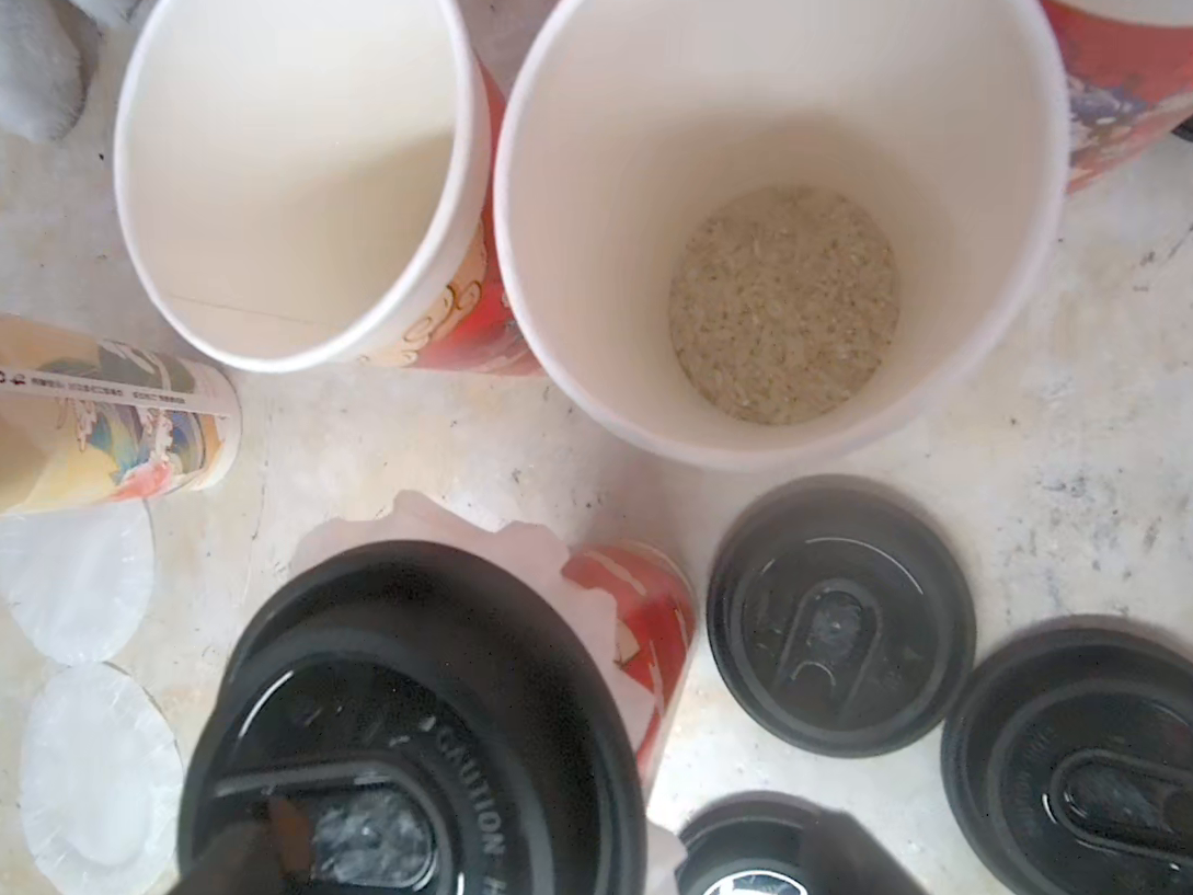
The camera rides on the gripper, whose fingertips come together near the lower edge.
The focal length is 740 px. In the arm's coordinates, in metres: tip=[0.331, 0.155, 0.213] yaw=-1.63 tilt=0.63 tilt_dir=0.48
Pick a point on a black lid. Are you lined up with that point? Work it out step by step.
Black lid: at (1104, 757)
Spot straight below the gripper: (581, 825)
Error right in the picture ~ 0.119 m
Error up in the picture ~ -0.024 m (as if seen from straight overhead; perspective puts the point's pixel above the landing spot)
Picture right, in the arm's axes = (cos(yaw), sin(yaw)) = (cos(-1.63), sin(-1.63)) = (-0.059, -0.998)
Picture up, in the arm's axes = (-sin(yaw), cos(yaw)) = (0.998, -0.059)
Move = error right * picture right + error up * picture up = 0.119 * (-0.059, -0.998) + (-0.024) * (0.998, -0.059) = (-0.031, -0.117) m
Goal = tip + move = (0.331, 0.155) + (-0.031, -0.117) = (0.300, 0.038) m
Distance to move = sqrt((-0.031)**2 + (-0.117)**2) = 0.121 m
Lined up (within 0.02 m)? 0.121 >= 0.02, so no
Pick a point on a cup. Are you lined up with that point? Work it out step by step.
Cup: at (308, 117)
Spot straight below the gripper: (581, 825)
Error right in the picture ~ -0.091 m
Error up in the picture ~ 0.144 m
Picture right, in the arm's axes = (cos(yaw), sin(yaw)) = (cos(-1.63), sin(-1.63)) = (-0.059, -0.998)
Picture up, in the arm's axes = (-sin(yaw), cos(yaw)) = (0.998, -0.059)
Move = error right * picture right + error up * picture up = -0.091 * (-0.059, -0.998) + 0.144 * (0.998, -0.059) = (0.149, 0.082) m
Goal = tip + move = (0.331, 0.155) + (0.149, 0.082) = (0.480, 0.237) m
Distance to move = sqrt(0.149**2 + 0.082**2) = 0.170 m
Lined up (within 0.02 m)? 0.170 >= 0.02, so no
